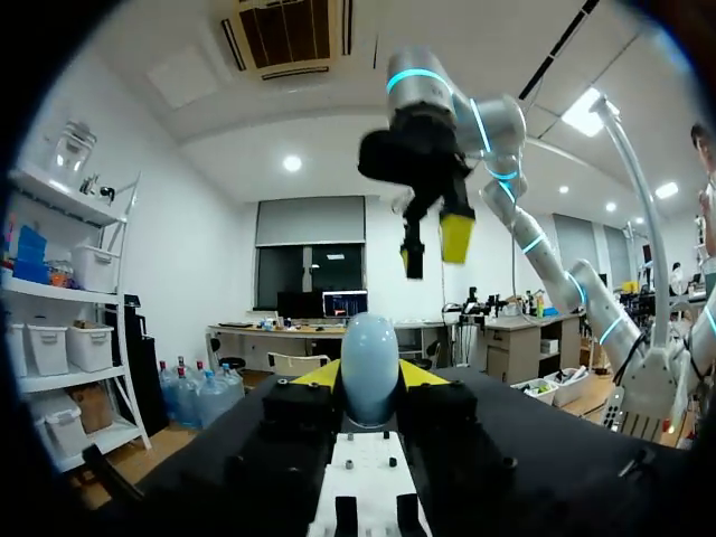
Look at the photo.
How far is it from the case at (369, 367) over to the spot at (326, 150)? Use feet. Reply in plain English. Straight-line distance, the case at (369, 367) to the spot at (326, 150): 8 ft.
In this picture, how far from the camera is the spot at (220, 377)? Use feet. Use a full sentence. In this image, the depth of the spot at (220, 377) is roughly 5 ft.
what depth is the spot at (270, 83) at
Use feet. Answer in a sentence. The camera's distance to the spot at (270, 83) comes out to 4 ft.
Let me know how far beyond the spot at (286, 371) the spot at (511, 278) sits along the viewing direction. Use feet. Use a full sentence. From the camera, the spot at (511, 278) is more distant than the spot at (286, 371) by 5 ft.
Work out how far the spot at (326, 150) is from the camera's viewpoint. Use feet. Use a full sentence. The spot at (326, 150) has a depth from the camera of 7 ft.
